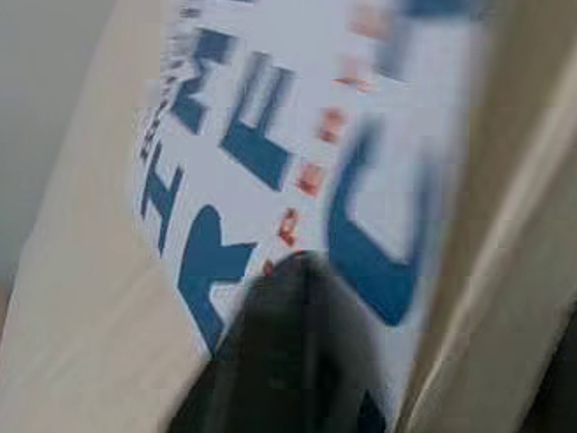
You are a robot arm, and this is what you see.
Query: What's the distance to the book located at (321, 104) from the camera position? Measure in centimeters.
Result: 12.3
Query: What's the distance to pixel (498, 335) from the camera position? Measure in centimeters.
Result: 8.0
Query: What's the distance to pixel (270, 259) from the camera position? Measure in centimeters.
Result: 12.9
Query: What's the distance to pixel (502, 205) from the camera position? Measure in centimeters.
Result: 7.8
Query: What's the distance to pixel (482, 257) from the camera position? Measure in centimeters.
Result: 7.9
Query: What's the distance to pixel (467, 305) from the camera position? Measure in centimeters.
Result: 7.9
